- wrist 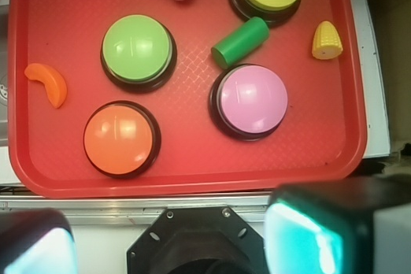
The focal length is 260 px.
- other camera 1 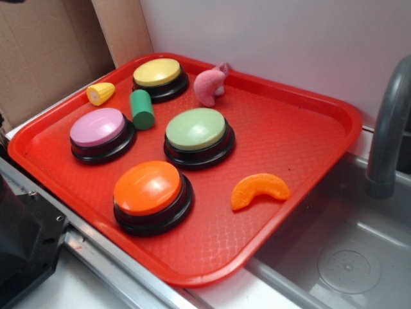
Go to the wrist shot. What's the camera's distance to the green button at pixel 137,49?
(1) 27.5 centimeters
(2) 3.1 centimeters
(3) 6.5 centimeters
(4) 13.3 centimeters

(1) 27.5 centimeters

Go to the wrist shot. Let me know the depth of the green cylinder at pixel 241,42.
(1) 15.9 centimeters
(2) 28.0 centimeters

(2) 28.0 centimeters

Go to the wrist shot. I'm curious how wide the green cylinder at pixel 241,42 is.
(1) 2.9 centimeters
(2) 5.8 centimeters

(1) 2.9 centimeters

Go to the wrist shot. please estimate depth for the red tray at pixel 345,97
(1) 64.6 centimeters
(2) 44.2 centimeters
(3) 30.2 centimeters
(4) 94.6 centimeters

(3) 30.2 centimeters

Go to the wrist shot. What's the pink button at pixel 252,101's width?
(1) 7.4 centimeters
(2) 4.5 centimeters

(1) 7.4 centimeters

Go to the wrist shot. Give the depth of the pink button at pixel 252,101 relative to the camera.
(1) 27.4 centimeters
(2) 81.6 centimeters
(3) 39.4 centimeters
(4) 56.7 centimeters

(1) 27.4 centimeters

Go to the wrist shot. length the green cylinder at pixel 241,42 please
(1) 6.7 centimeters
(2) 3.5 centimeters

(1) 6.7 centimeters

